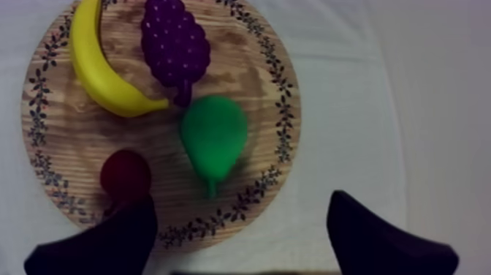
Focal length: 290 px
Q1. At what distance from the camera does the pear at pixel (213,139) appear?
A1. 24.2 cm

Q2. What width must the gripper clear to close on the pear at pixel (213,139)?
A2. 6.0 cm

